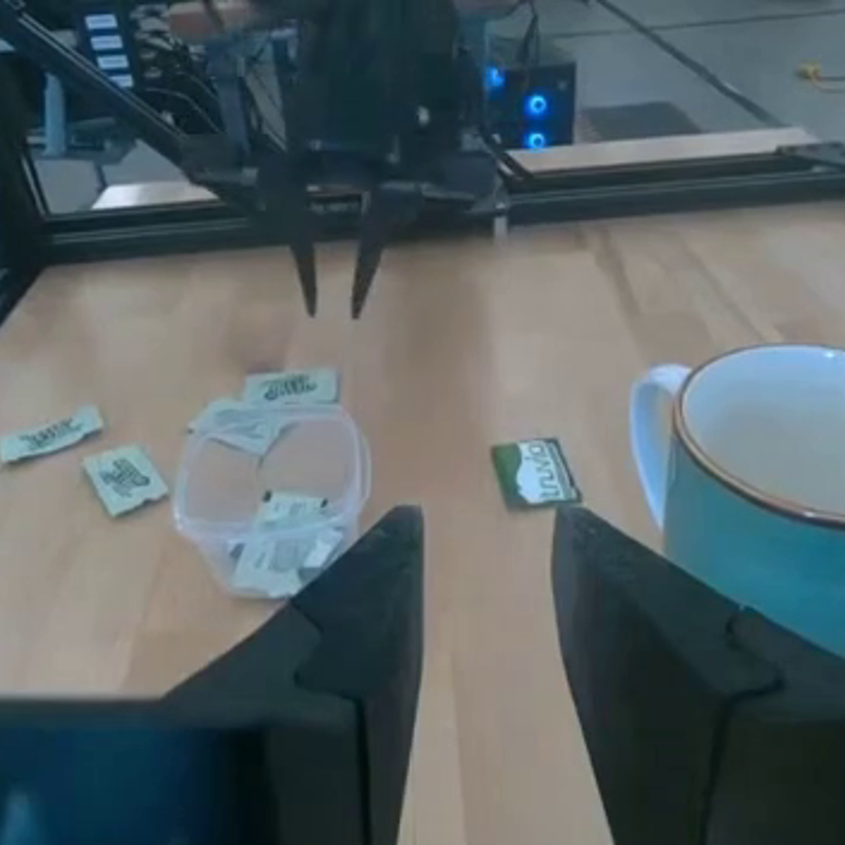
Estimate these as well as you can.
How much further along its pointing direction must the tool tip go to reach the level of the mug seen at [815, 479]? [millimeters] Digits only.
117
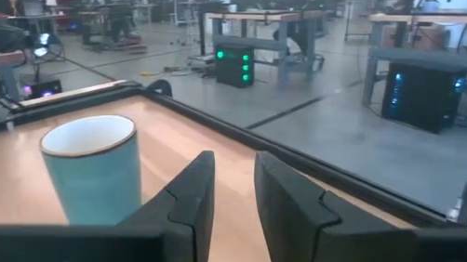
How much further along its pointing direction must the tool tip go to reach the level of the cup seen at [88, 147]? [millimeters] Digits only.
151
